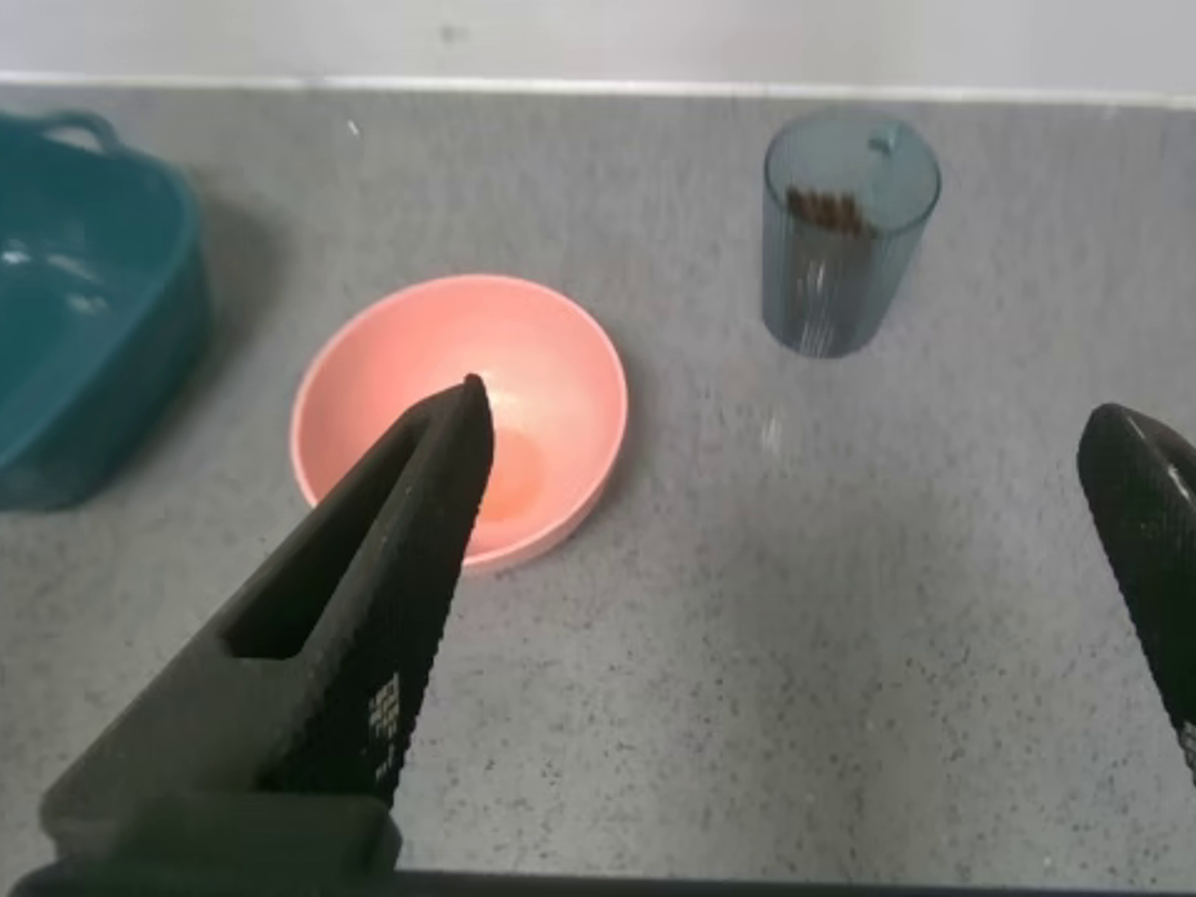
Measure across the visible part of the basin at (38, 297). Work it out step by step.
Real span ≈ 21.0 cm
Edge pixels: (68, 113), (68, 507)
Span in the image = 507 − 113 = 394 px
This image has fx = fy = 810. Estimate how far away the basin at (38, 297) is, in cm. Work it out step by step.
Depth = focal length × real span ÷ span in the image = 810 × 21.0 ÷ 394 = 43.2 cm
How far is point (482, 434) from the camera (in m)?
0.116
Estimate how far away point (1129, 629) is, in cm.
39.3
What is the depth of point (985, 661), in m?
0.385
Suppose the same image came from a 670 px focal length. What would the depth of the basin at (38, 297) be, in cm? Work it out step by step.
Depth = focal length × real span ÷ span in the image = 670 × 21.0 ÷ 394 = 35.7 cm
